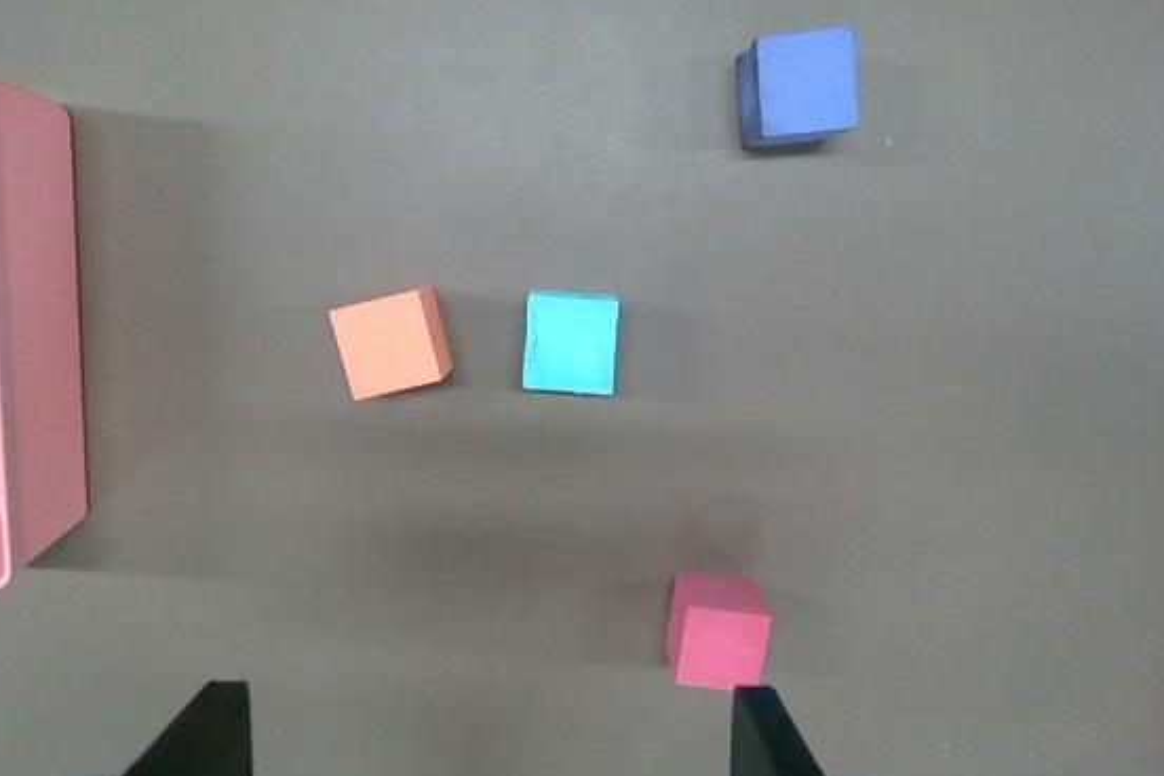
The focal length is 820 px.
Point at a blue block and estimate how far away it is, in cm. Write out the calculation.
Location: (796, 79)
Edges: (794, 33), (802, 142)
Apparent size = √((802 − 794)² + (142 − 33)²) = 109 px
Real size ≈ 6.4 cm
Distance = focal length × real size / apparent size = 820 × 6.4 / 109 = 48.1 cm
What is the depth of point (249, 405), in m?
0.60
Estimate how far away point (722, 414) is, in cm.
59.0
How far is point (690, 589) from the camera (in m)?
0.59
